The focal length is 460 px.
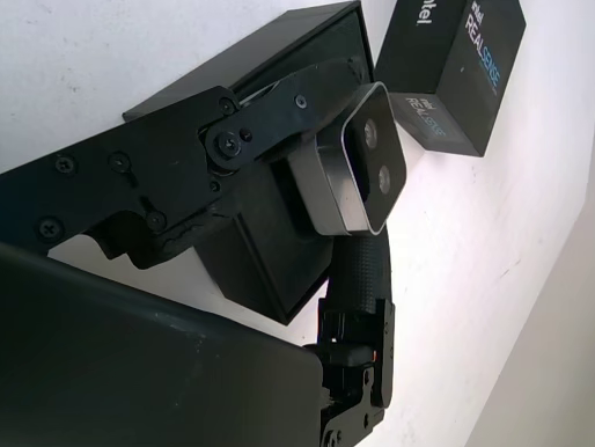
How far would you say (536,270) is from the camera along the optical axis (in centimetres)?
65.5

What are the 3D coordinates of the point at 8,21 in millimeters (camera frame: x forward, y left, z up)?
(116, 74, 52)

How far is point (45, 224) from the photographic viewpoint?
0.069 metres

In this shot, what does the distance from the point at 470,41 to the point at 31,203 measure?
0.773 feet

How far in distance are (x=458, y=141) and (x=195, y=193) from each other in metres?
0.227

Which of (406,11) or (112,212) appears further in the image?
(406,11)

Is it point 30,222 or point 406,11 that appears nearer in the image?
point 30,222

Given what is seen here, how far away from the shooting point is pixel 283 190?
0.148m

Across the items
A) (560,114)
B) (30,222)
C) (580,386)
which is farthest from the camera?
(580,386)

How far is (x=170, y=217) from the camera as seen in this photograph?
0.084 meters

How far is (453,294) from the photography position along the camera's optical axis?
0.414 meters

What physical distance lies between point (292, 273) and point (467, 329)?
1.187ft

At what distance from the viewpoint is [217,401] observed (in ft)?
0.235

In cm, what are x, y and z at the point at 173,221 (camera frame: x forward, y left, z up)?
(8.5, 2.3, 0.0)

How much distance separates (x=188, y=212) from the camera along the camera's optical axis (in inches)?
3.43

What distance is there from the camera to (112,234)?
85 millimetres

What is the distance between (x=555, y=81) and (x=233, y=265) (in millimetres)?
522

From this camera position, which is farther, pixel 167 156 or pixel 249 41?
pixel 249 41

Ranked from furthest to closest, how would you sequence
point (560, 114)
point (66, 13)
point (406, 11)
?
1. point (560, 114)
2. point (406, 11)
3. point (66, 13)

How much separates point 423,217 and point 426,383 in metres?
0.171

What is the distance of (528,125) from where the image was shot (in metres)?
0.484

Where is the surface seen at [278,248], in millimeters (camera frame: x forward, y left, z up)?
(154, 7, -8)
